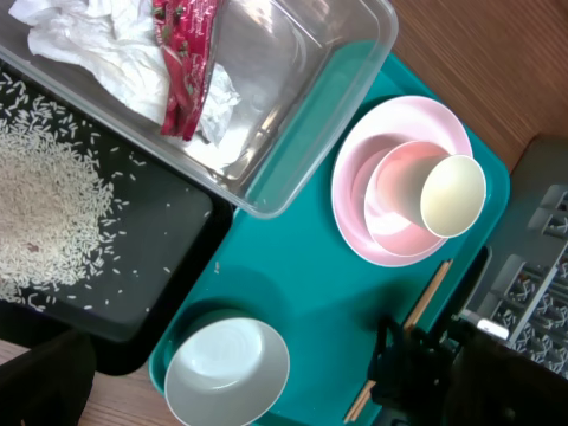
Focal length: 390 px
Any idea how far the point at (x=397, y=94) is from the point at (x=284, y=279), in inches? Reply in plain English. Roughly 9.2 inches.
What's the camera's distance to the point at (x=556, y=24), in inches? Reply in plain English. The depth is 18.9 inches.
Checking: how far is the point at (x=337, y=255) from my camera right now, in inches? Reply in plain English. The point at (x=337, y=255) sits about 17.0 inches away.
